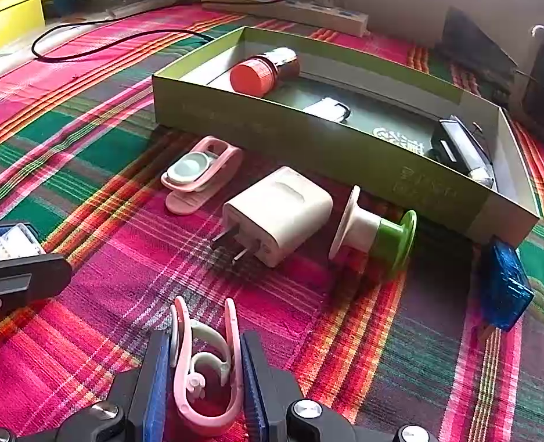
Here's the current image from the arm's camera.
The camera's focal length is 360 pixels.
Do you have the pink clip in sight? Answer: Yep.
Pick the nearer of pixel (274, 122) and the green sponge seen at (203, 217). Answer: Green sponge not found.
